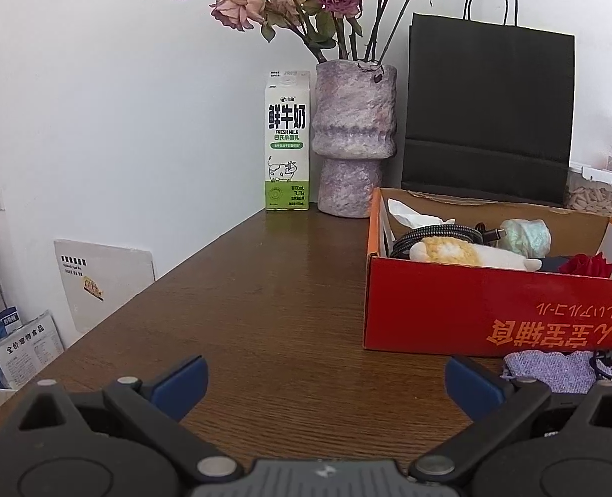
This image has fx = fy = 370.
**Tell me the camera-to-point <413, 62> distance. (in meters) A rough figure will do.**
It's 0.48 metres away.

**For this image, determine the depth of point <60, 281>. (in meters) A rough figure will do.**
It's about 1.04 metres away.

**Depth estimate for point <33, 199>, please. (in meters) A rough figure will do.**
0.97 metres or so.

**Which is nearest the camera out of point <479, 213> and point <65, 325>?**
Looks like point <479, 213>.

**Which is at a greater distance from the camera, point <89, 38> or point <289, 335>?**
point <89, 38>

